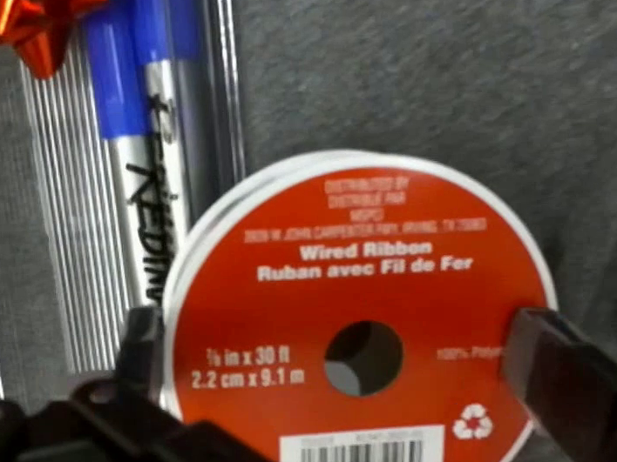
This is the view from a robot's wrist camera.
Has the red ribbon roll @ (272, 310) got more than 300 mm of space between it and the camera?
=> no
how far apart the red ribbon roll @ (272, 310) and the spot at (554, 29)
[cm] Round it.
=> about 10 cm
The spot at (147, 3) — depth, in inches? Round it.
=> about 7 in
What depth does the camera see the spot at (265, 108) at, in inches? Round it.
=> about 8 in
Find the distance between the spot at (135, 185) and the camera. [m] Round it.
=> about 0.19 m
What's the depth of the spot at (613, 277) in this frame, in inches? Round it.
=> about 7 in
